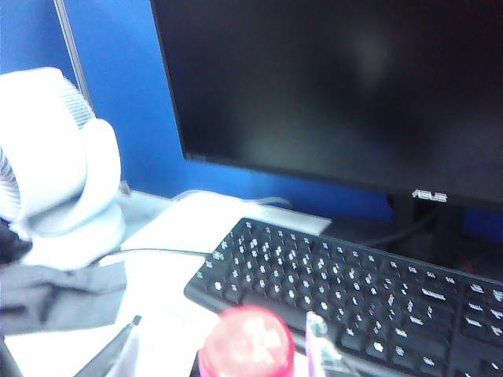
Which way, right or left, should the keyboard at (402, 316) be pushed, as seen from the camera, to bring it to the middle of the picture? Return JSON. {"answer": "left"}
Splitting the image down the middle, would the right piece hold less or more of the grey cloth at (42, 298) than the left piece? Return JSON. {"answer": "less"}
